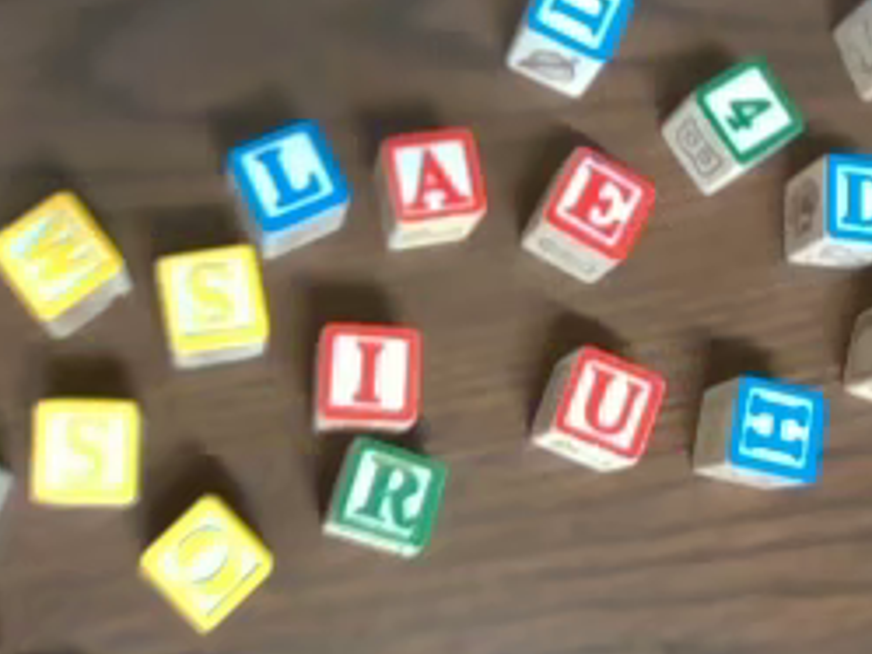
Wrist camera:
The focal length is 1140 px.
Wider than 6 centimetres? I mean the green block at (386, 501).
No.
Wider than 7.4 centimetres? I mean the yellow block at (208, 564).
No.
Find the real distance, not the image one, between the yellow block at (208, 564) and the green block at (386, 501).
5.7 centimetres.
